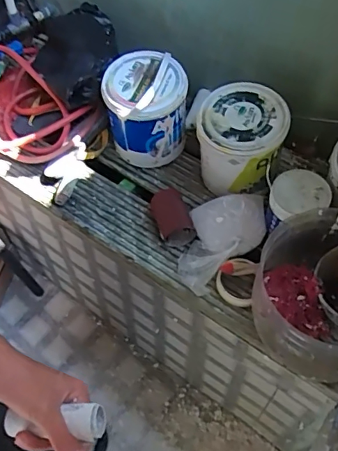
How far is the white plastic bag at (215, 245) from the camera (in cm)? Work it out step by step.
Edge pixels: (177, 273), (262, 196)
Real size ≈ 23.0 cm
Size in the image = √((262 - 177)² + (273 - 196)²) = 115 px
Focal length ≈ 480 px
Depth = focal length · real size / size in the image = 480 · 23.0 / 115 = 96.0 cm
